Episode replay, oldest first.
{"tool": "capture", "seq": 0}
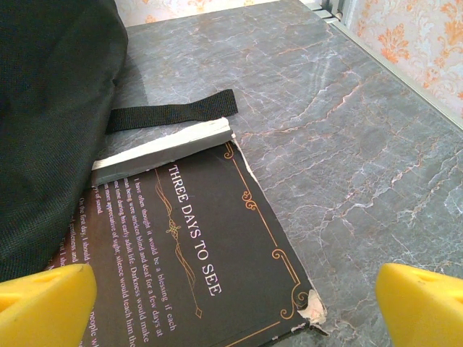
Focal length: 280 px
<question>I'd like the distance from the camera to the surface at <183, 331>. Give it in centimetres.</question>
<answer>about 13.2 centimetres</answer>
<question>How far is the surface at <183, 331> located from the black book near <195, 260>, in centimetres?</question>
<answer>about 3.4 centimetres</answer>
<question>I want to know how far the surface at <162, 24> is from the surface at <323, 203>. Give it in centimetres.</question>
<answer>about 32.6 centimetres</answer>
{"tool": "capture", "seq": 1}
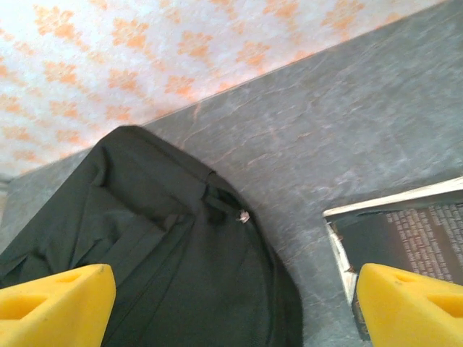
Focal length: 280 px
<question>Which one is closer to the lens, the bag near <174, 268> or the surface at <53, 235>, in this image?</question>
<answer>the bag near <174, 268></answer>
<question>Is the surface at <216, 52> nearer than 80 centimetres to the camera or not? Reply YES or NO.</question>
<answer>YES</answer>
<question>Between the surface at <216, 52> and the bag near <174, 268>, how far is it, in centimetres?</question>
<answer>about 32.9 centimetres</answer>
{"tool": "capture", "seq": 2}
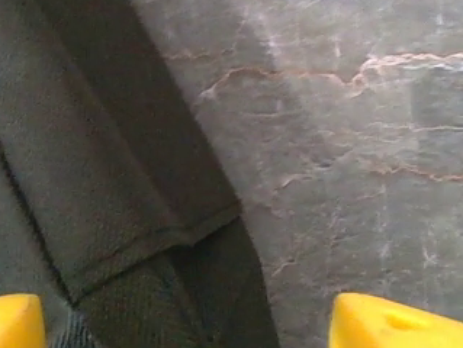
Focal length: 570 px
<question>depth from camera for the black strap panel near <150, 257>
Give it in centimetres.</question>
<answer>about 10.1 centimetres</answer>
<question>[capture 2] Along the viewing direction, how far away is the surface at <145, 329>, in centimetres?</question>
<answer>about 10.0 centimetres</answer>
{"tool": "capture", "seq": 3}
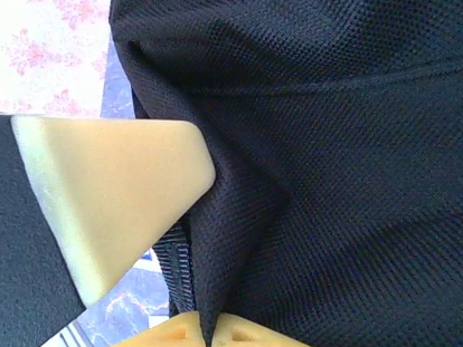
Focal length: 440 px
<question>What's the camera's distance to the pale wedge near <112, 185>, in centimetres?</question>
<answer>about 7.8 centimetres</answer>
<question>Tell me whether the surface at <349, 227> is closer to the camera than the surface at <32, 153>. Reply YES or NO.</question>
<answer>NO</answer>
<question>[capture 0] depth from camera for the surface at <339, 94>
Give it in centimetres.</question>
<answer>about 25.7 centimetres</answer>
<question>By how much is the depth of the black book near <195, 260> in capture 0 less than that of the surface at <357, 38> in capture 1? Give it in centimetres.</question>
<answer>28.3 centimetres</answer>
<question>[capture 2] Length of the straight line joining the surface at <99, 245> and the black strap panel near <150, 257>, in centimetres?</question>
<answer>about 0.9 centimetres</answer>
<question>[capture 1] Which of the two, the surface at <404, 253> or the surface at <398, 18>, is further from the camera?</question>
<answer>the surface at <398, 18></answer>
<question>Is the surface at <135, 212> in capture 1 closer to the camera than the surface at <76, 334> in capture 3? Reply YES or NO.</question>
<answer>YES</answer>
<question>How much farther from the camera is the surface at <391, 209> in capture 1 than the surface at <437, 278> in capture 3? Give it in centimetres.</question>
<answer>23.1 centimetres</answer>
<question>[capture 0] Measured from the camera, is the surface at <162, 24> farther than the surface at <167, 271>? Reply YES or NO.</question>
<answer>YES</answer>
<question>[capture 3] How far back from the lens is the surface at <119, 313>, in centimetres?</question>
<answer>about 52.9 centimetres</answer>
